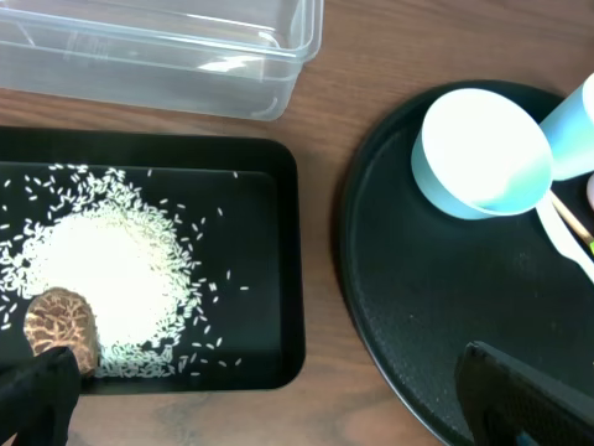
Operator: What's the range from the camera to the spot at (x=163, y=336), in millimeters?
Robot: approximately 290 mm
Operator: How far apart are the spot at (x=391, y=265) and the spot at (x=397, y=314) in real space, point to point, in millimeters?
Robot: approximately 40 mm
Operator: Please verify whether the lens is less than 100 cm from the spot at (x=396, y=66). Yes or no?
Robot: yes
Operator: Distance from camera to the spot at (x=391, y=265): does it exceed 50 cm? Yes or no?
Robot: no
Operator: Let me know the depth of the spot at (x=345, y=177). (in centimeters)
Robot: approximately 36.0 cm
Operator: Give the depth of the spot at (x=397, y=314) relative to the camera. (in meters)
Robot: approximately 0.332 m
